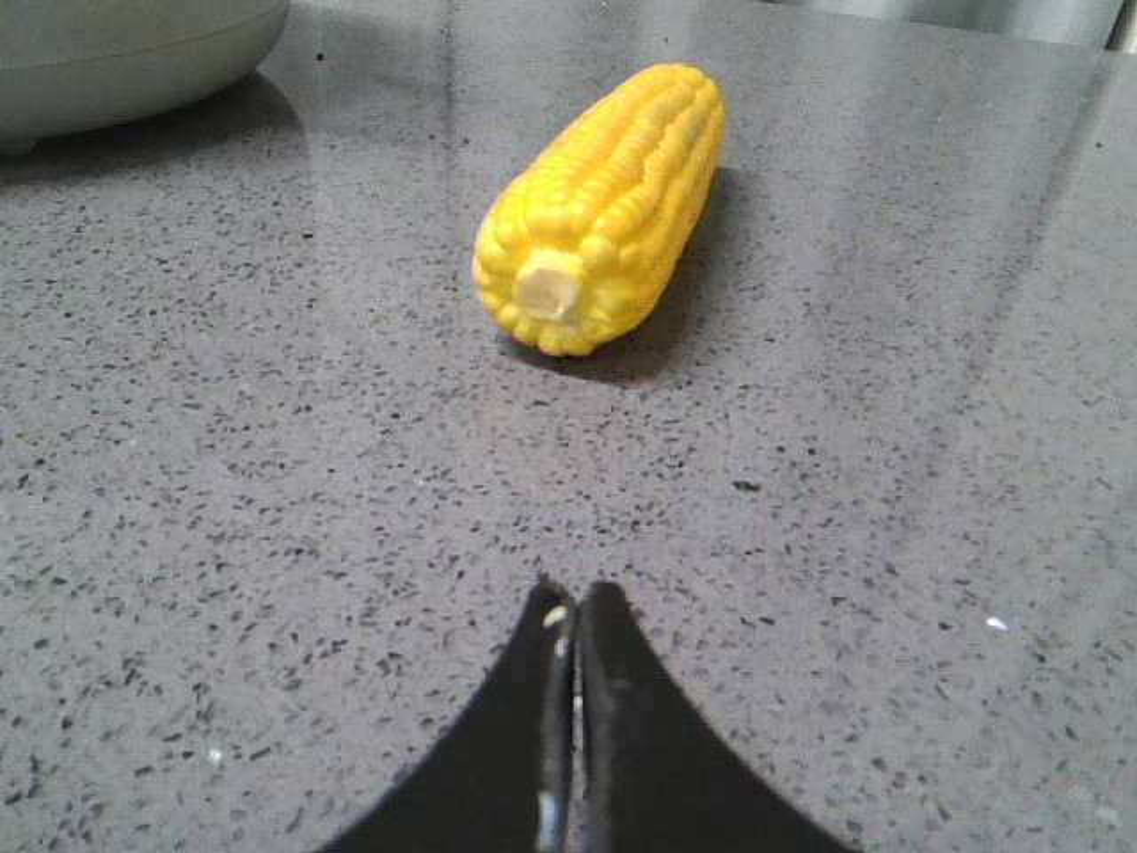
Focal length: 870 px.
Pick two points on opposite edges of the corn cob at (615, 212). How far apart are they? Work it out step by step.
Actual size: about 4.7 cm
Opposite edges: (548, 145), (674, 271)
Size in the image = sqrt((674 - 548)^2 + (271 - 145)^2) = 178 px
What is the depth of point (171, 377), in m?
0.215
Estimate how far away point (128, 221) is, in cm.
27.5
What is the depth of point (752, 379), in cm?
23.4
